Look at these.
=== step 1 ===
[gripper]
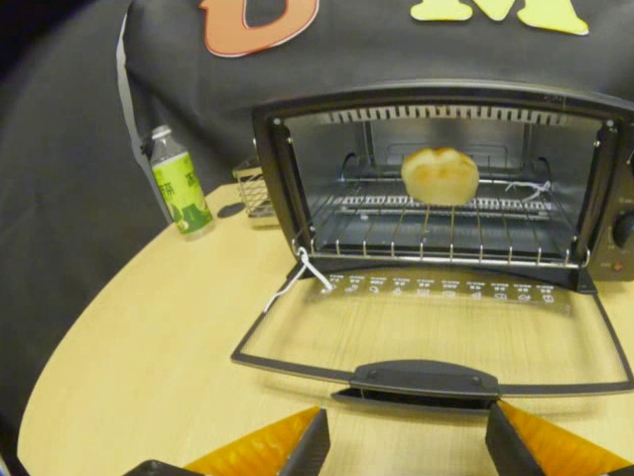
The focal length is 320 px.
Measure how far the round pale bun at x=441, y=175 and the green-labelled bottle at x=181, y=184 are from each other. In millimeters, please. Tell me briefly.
Straight line: 374 millimetres.
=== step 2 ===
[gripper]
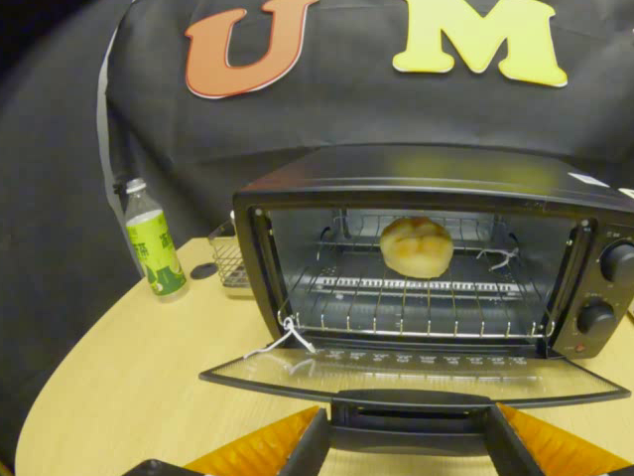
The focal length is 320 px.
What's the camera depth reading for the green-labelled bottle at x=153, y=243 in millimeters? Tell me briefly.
Close to 444 millimetres.
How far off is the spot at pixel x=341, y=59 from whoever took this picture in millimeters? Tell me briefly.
Close to 561 millimetres.
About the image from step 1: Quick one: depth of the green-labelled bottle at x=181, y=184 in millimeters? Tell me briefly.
461 millimetres from the camera.
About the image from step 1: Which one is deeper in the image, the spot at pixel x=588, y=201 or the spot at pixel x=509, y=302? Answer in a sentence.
The spot at pixel x=509, y=302 is further away.
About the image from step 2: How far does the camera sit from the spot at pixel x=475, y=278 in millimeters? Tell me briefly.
Roughly 322 millimetres.
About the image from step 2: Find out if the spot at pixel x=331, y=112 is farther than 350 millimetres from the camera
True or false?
True.
